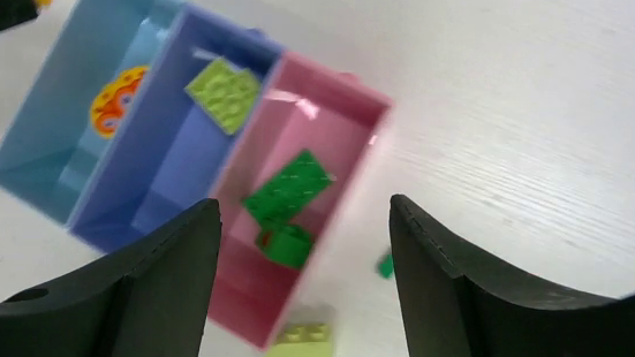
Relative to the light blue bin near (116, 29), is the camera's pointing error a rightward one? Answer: yes
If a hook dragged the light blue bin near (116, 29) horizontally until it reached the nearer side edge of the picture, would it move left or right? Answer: left
